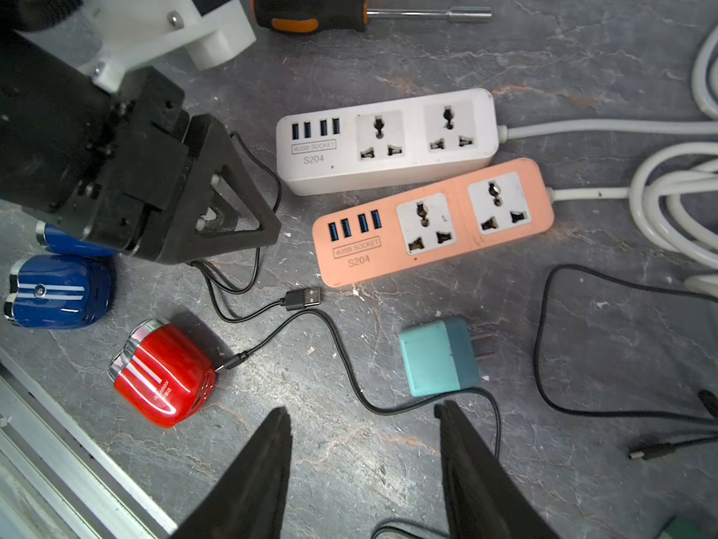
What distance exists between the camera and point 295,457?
229 millimetres

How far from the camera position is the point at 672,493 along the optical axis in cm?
19.6

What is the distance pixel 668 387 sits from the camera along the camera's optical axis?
0.20 metres

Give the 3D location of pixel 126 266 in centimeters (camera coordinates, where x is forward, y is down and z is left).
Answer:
(26.4, -0.3, 20.3)

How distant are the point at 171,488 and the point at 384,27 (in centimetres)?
39.3

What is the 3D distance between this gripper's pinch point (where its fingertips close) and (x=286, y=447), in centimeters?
2.5

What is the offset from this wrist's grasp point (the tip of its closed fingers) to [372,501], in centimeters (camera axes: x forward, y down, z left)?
(12.3, 10.6, -0.9)

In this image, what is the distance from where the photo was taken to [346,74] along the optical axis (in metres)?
0.26

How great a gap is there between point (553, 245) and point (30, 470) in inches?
17.80

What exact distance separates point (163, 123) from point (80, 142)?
3.1 cm

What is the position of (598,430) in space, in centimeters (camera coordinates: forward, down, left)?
(20.5, 10.2, -16.3)

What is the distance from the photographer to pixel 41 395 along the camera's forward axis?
263 millimetres

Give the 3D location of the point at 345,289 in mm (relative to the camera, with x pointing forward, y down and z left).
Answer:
(238, 15, 11)

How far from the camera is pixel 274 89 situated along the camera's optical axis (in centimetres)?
26.4

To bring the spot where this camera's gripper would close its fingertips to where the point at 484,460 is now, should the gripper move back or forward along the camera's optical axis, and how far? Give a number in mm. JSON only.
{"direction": "back", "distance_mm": 25}

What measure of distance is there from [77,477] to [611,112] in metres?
0.50

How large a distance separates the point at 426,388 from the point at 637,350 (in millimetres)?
150

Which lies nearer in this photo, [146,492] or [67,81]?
[67,81]

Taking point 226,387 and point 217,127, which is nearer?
point 217,127

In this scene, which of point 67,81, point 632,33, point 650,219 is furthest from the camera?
point 632,33

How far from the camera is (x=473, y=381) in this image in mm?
197

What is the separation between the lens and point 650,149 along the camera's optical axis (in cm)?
21.8

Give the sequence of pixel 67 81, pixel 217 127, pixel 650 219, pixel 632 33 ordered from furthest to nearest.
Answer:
pixel 632 33
pixel 650 219
pixel 217 127
pixel 67 81

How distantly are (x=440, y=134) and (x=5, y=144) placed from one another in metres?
0.21

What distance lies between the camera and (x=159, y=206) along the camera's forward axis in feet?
0.41

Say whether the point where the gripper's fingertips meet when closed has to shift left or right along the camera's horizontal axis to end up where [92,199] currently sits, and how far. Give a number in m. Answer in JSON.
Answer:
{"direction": "left", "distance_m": 0.102}

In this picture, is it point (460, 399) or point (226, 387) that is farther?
point (226, 387)
